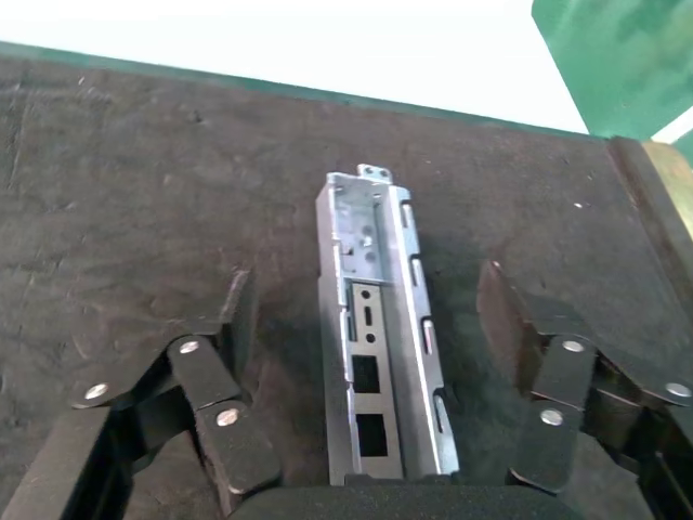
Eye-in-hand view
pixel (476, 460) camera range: 0.177 m.
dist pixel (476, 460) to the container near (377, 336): 0.062 m.
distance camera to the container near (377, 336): 0.172 m.
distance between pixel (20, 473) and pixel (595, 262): 0.270 m.
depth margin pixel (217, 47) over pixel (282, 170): 0.071 m.
